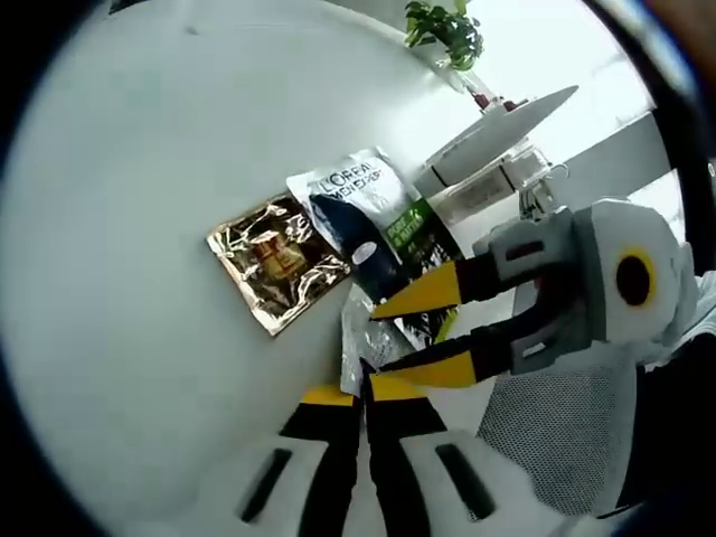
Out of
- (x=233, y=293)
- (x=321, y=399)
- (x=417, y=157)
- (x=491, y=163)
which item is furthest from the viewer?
(x=417, y=157)

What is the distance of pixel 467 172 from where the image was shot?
0.17 meters

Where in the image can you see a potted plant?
(448, 31)

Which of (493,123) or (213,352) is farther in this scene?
(493,123)

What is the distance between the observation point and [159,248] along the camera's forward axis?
0.09m

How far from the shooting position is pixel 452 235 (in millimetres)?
226

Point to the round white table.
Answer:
(145, 224)

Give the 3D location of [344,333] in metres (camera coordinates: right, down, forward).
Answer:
(-0.009, 0.034, 0.122)

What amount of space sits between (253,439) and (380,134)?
27.0cm

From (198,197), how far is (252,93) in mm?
118

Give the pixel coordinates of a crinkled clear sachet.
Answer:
(360, 341)

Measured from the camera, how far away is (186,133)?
10.5 centimetres

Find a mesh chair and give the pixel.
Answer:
[548,442]

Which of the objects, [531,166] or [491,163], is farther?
[491,163]

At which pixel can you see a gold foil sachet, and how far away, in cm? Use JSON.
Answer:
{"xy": [274, 260], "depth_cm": 11.9}

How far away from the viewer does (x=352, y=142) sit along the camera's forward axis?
18.8 cm

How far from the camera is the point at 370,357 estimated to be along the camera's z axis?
0.428 ft

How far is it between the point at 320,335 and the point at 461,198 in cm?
17.7

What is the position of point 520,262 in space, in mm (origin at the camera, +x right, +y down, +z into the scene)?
(81, -3, 101)

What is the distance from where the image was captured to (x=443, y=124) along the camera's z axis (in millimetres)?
355

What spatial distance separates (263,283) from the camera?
11.2cm

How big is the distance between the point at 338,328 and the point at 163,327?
0.307 ft
